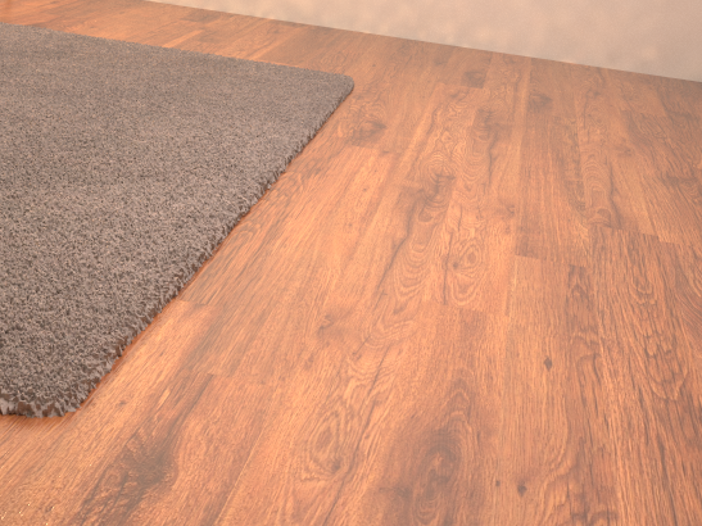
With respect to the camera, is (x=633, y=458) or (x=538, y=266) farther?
(x=538, y=266)

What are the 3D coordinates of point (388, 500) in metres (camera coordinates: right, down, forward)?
(0.04, 0.23, 1.11)

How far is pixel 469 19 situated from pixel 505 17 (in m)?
0.12

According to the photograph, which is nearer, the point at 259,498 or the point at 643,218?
the point at 259,498

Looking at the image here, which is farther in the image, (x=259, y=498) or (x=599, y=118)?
(x=599, y=118)

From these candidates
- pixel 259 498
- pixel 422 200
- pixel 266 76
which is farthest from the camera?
pixel 266 76

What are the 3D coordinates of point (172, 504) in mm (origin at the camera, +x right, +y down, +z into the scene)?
(-167, 226, 1039)

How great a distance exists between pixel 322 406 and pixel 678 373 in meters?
0.52

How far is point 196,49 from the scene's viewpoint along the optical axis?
3.28 m

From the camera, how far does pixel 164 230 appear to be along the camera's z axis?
67.4 inches

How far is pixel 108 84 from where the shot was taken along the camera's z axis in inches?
103

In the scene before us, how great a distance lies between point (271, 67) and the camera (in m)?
3.06

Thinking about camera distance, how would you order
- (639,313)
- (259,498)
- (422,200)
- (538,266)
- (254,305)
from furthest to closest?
(422,200), (538,266), (639,313), (254,305), (259,498)

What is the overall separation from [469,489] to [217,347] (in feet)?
1.29

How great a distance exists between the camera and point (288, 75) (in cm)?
298

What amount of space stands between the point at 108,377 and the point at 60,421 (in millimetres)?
120

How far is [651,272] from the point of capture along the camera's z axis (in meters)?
1.91

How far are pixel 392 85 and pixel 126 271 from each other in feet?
5.70

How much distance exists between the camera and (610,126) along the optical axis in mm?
3001

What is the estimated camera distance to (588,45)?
388cm

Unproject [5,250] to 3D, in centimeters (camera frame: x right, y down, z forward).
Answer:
(-47, -2, 153)

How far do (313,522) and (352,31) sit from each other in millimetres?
3081

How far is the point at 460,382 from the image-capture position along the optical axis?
140 cm
